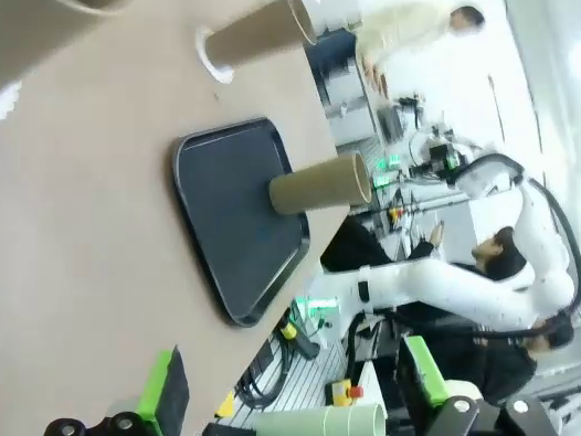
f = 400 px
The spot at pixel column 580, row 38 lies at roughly two hundred thirty-nine centimetres from the camera.
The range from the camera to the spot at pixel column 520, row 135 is three hundred eight centimetres.
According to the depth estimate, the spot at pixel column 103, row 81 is thirty-seven centimetres from the camera.
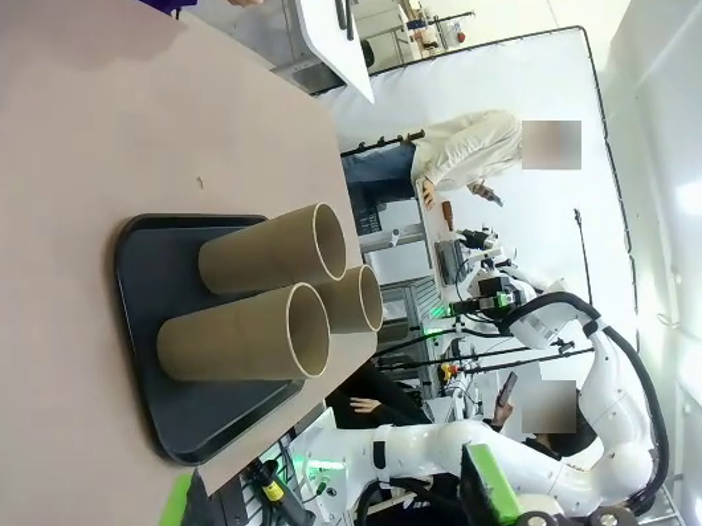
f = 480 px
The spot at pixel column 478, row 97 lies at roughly three hundred seventeen centimetres from the camera.
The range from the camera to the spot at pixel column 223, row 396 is fifty-three centimetres.
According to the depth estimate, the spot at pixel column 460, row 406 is two hundred sixty-six centimetres from the camera.
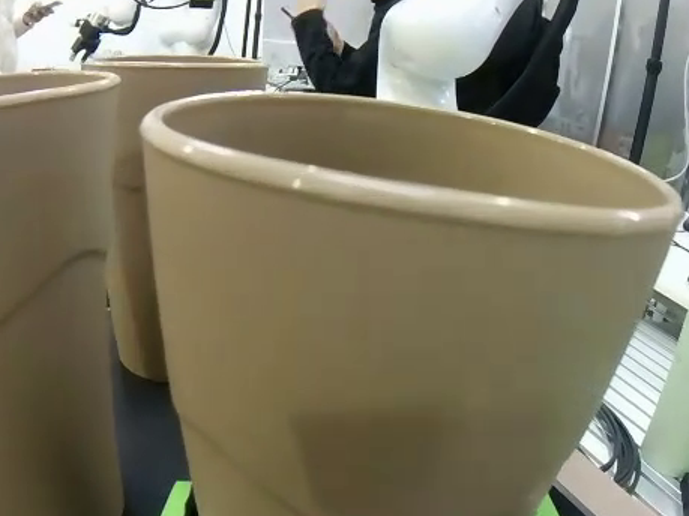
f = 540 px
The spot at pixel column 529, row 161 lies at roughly ten centimetres from the camera.
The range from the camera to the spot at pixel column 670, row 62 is two hundred twenty-nine centimetres.
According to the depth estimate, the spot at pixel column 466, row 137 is eleven centimetres from the camera.
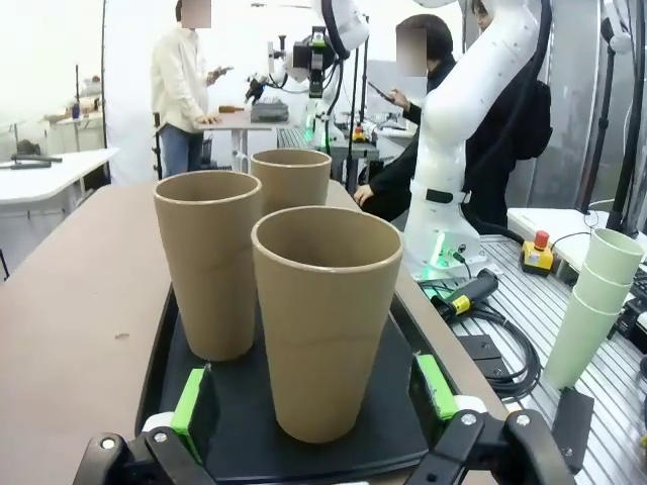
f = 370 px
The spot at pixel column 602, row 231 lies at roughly forty-two centimetres from the camera.
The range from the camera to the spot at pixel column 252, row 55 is two hundred sixty-nine centimetres.
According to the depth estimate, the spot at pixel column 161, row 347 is thirty-one centimetres from the camera.
